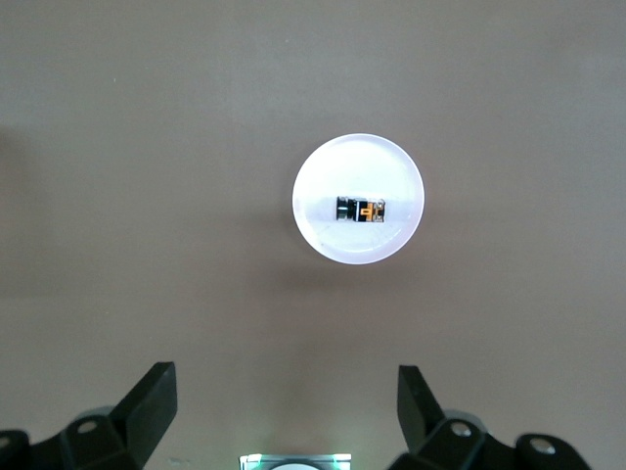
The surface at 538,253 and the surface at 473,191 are 142 mm apart.
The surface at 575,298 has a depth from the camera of 587 mm.
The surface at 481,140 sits 530 mm from the camera.
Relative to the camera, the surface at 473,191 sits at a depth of 548 mm.
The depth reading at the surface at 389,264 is 575 mm.
